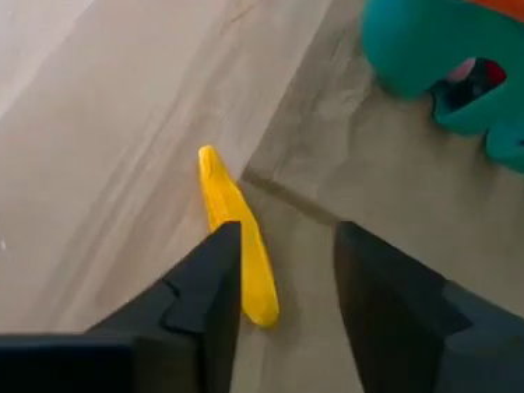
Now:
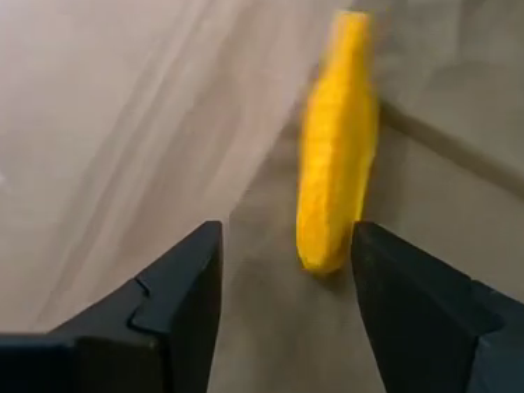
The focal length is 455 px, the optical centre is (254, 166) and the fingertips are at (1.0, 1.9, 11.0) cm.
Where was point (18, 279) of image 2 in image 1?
[14, 324]
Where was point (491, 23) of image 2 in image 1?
[371, 135]
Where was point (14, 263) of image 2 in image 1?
[11, 311]
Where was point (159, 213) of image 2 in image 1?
[126, 274]
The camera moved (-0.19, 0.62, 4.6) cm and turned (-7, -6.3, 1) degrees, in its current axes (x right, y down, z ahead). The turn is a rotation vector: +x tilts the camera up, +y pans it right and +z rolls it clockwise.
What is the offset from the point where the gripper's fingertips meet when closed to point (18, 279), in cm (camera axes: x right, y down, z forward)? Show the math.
Same point in image 1: (14, 324)
Lens distortion: small
With the camera's turn undone = (14, 324) rotated by (7, 6.3, -1) degrees = (83, 261)
Disparity in x = 83 - 18 = 65 px
Pixels from centre = 83 - 254 = -171 px
Depth = (focal length × move right - pixels from centre × move ahead) / disparity = (455 × (-0.19) - (-171) × 4.6) / 65 = (-86.45 - (-786.6)) / 65 = 700.15 / 65 = 10.8 cm
Right of the camera = (x - centre x) × depth / focal length = (18 - 254) × 10.8 / 455 = -5.6 cm
Down from the camera = (y - centre y) × depth / focal length = (279 - 166) × 10.8 / 455 = 2.7 cm
Offset = (right, down, depth) - fingertips = (-5.6, 2.7, 10.8) - (1.0, 1.9, 11.0) = (-6.6, 0.8, -0.2) cm
Between the fingers? no
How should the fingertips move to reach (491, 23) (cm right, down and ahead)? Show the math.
Same point in image 1: (371, 135)
Lens distortion: small
With the camera's turn undone = (371, 135) rotated by (7, 6.3, -1) degrees = (428, 74)
Disparity in x = 428 - 491 = -63 px
Pixels from centre = 428 - 254 = 174 px
Depth = (focal length × move right - pixels from centre × move ahead) / disparity = (455 × (-0.19) - 174 × 4.6) / (-63) = (-86.45 - 800.4) / (-63) = -886.85 / (-63) = 14.1 cm
Right of the camera = (x - centre x) × depth / focal length = (491 - 254) × 14.1 / 455 = 7.3 cm
Down from the camera = (y - centre y) × depth / focal length = (23 - 166) × 14.1 / 455 = -4.4 cm
Offset = (right, down, depth) - fingertips = (7.3, -4.4, 14.1) - (1.0, 1.9, 11.0) = (6.3, -6.3, 3.1) cm
Between the fingers? no
